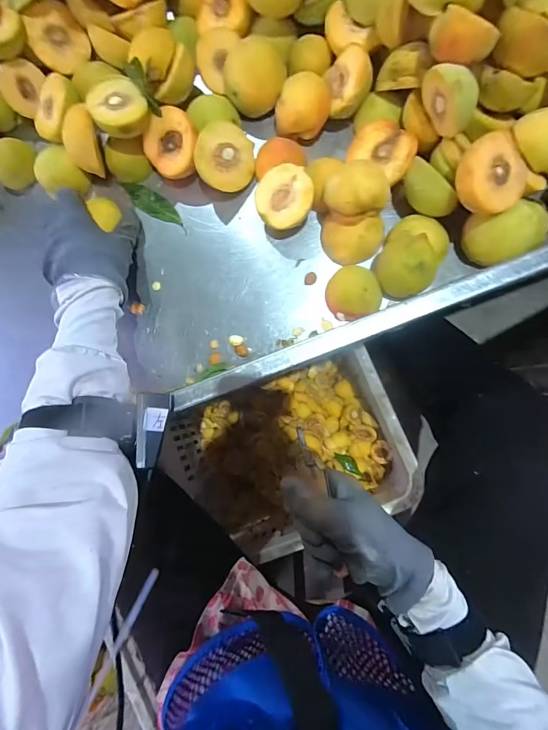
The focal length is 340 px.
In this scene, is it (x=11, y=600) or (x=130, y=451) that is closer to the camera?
(x=11, y=600)

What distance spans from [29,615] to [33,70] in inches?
22.57

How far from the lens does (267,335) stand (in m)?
0.393

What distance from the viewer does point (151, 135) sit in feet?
1.265

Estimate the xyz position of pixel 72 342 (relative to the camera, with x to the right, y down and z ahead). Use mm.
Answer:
(-177, -20, 301)

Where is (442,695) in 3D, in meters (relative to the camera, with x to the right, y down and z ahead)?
(0.128, 0.251, 0.261)

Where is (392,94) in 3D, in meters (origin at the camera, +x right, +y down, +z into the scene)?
(0.126, -0.289, 0.366)

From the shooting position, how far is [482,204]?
309mm

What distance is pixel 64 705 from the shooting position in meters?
0.176

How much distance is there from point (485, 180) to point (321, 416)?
0.390 metres

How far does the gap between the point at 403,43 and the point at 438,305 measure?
27.0cm

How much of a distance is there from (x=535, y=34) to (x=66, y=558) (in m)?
0.538

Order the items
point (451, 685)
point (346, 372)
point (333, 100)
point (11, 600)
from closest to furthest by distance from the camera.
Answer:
point (11, 600)
point (451, 685)
point (333, 100)
point (346, 372)

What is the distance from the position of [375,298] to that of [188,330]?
0.215 metres

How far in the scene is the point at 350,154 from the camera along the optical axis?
1.226ft

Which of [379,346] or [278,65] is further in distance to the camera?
[379,346]

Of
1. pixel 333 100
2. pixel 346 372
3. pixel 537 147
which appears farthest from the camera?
pixel 346 372

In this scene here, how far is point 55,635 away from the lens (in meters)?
0.184

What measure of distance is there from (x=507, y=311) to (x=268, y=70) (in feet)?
2.132

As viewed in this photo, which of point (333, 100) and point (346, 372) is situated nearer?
point (333, 100)

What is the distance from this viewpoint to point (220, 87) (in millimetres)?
398

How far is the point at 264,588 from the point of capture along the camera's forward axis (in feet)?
1.330

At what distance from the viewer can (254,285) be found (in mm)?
401
